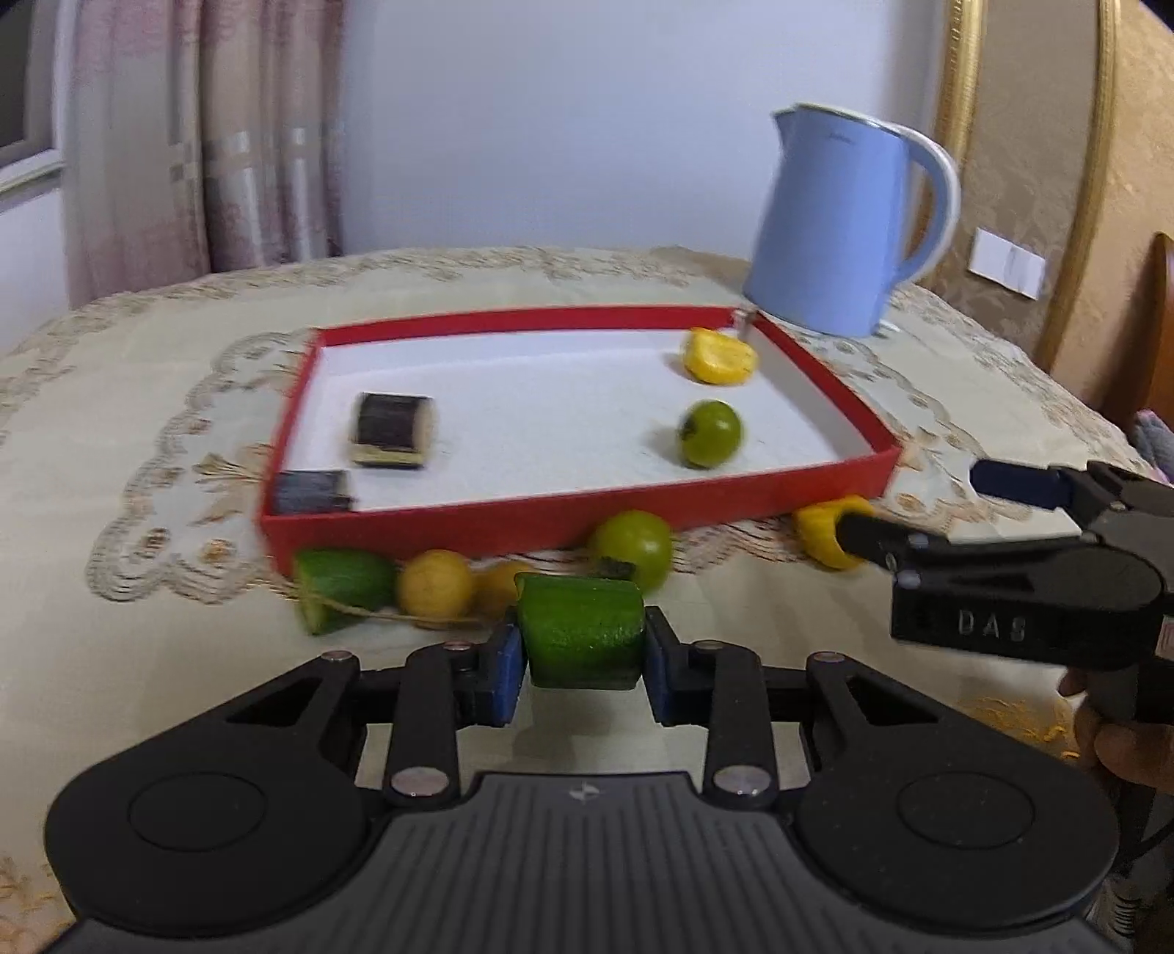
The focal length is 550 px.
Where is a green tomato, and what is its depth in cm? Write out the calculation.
Location: (709, 434)
Edge pixels: (678, 434), (743, 434)
Size in the image = 743 - 678 = 65 px
Real size ≈ 3.4 cm
Distance from the camera = focal length * real size / size in the image = 550 * 3.4 / 65 = 28.8 cm
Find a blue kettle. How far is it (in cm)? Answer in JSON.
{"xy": [837, 221], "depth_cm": 44.1}
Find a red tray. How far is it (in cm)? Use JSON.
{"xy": [558, 518], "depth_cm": 21.7}
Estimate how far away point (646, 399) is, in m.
0.34
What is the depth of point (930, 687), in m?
0.19
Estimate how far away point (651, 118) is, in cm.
100.4
